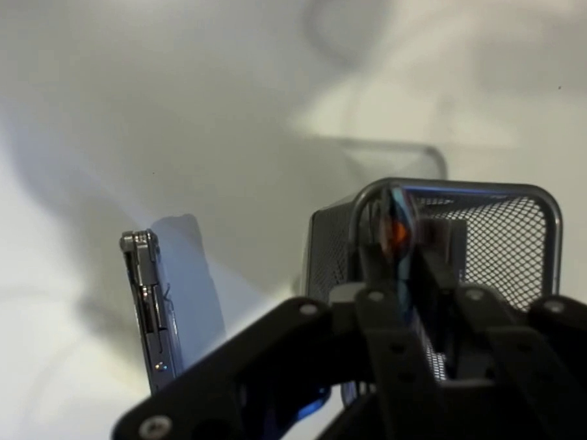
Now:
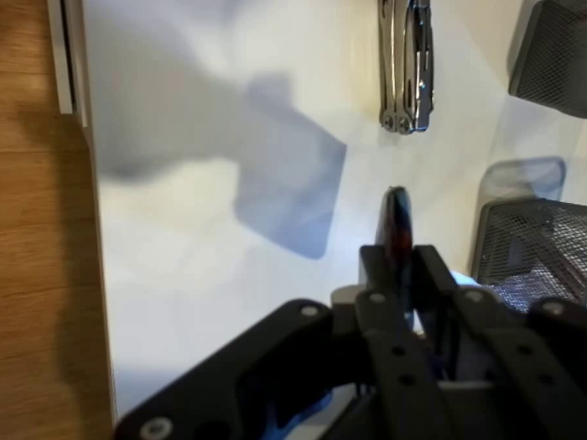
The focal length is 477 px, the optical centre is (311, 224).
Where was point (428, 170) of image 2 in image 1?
hidden
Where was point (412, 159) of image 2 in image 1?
hidden
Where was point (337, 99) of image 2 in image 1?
[87, 374]
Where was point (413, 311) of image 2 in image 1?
on the gripper
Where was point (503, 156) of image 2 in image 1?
hidden
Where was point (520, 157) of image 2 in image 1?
hidden
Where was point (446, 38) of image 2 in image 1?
[238, 288]
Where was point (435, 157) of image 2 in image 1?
hidden
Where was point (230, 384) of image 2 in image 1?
on the gripper
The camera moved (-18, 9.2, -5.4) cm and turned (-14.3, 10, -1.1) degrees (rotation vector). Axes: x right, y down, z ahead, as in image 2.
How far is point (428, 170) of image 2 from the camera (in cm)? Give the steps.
In image 1: hidden, so can't triangulate
Depth ≈ 34.7 cm
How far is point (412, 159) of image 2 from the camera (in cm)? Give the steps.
In image 1: hidden, so can't triangulate
Depth ≈ 33.7 cm
